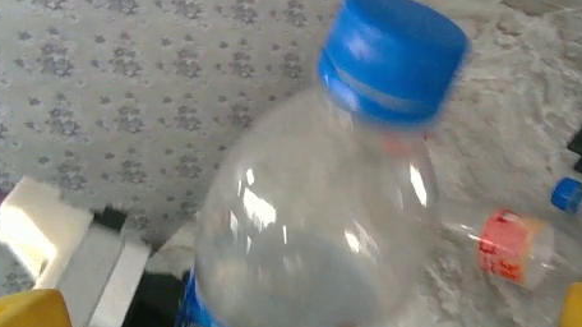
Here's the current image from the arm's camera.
[request] Would the bottle at pixel <328, 236> need a longer hook than the red label at pixel <523, 247> to pull it in to the camera?
A. yes
B. no
[reply] B
[request] Does nudging the red label at pixel <523, 247> on its left side, as the camera sees it, move it closer or farther, relative to the bottle at pixel <328, 236>?
A. closer
B. farther
[reply] B
[request] In a nearest-first ordering of the bottle at pixel <328, 236> and the red label at pixel <523, 247> by distance from the camera, would placing the red label at pixel <523, 247> first be wrong or correct?
A. wrong
B. correct
[reply] A
